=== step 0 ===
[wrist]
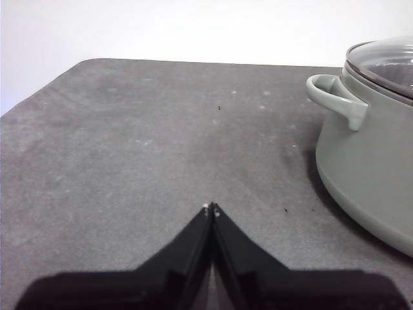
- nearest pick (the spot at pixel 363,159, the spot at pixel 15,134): The spot at pixel 363,159.
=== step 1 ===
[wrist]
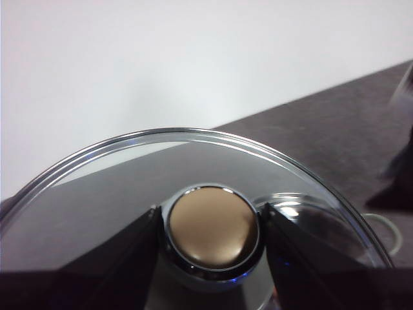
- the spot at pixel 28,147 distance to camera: 696mm.
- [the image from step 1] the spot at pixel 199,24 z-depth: 679mm.
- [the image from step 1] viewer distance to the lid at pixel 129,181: 762mm.
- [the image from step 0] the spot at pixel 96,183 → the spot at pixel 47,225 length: 68mm.
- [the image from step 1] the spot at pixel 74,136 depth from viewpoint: 721mm.
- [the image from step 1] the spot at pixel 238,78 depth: 788mm.
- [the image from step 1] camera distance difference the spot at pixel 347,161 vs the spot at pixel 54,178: 498mm.
